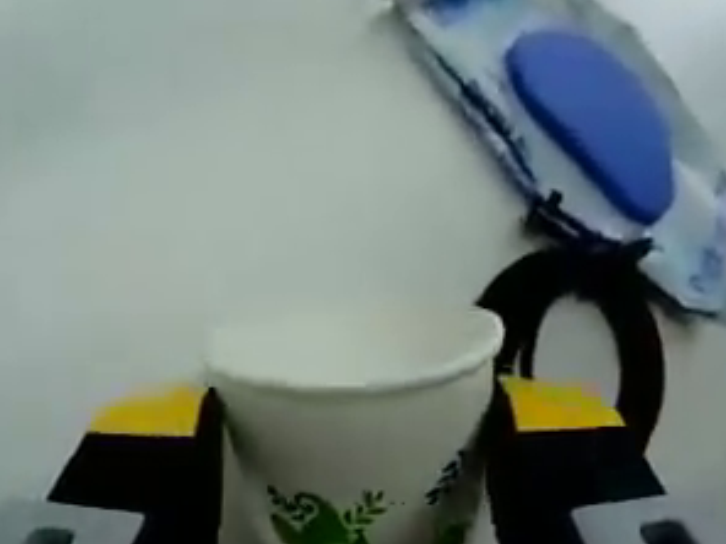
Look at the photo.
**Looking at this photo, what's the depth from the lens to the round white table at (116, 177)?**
156 millimetres or so.

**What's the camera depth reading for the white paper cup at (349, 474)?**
98 millimetres, roughly.

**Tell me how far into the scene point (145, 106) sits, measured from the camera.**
I'd estimate 163 millimetres.

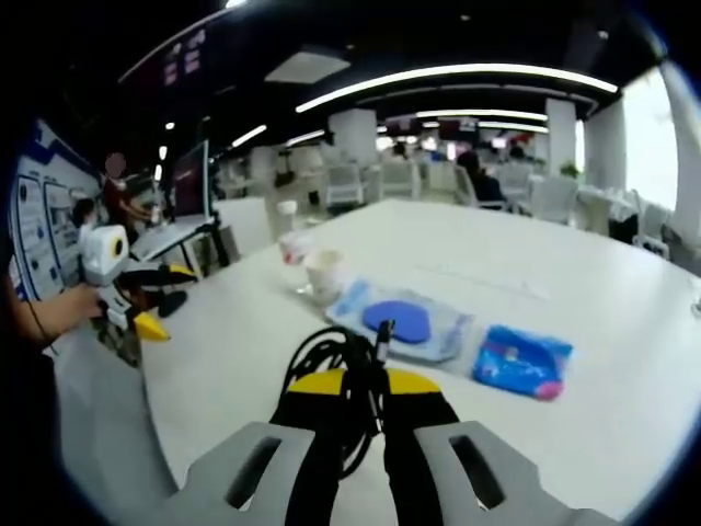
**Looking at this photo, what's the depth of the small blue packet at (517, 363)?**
222 millimetres or so.

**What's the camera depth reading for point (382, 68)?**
2940 millimetres, roughly.

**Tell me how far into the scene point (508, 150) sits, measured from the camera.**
I'd estimate 3950 millimetres.

